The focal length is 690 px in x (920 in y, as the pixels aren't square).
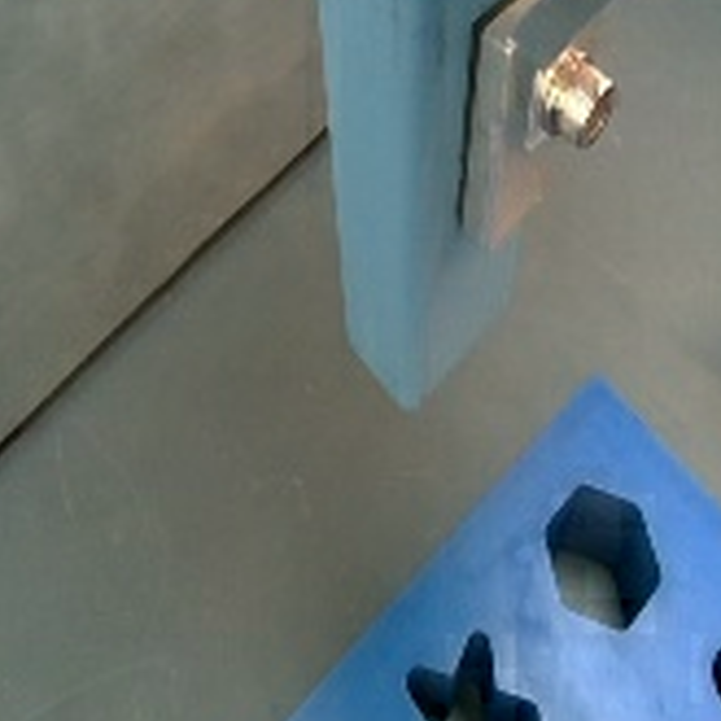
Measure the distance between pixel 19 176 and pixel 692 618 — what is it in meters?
0.34

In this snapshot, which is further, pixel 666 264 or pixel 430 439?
pixel 666 264

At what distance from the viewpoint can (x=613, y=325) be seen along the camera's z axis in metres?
0.36

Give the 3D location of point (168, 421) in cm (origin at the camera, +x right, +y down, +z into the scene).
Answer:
(-9.6, 2.2, 35.2)

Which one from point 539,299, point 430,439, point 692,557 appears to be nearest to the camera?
point 692,557

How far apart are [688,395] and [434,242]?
25.1cm

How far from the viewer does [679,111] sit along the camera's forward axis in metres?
0.43

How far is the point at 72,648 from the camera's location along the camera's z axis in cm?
30.7

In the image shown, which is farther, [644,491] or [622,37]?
[622,37]

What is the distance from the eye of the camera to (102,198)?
363mm

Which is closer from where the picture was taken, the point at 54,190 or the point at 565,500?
the point at 565,500

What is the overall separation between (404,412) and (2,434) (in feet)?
0.65

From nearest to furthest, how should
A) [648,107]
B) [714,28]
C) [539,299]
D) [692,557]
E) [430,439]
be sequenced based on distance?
[692,557] → [430,439] → [539,299] → [648,107] → [714,28]

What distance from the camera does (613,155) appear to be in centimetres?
41.3

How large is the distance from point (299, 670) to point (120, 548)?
9.5 cm

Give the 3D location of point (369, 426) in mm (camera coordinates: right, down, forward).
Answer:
(5, 24, 344)

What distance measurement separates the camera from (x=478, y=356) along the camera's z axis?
357mm

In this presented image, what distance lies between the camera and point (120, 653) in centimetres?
30.5

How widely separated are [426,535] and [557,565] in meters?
0.06

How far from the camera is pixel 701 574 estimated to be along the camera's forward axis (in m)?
0.25

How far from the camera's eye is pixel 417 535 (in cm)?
31.9

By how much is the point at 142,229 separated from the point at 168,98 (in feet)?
0.19

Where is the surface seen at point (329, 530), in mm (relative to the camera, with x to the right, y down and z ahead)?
(-13, 58, 322)
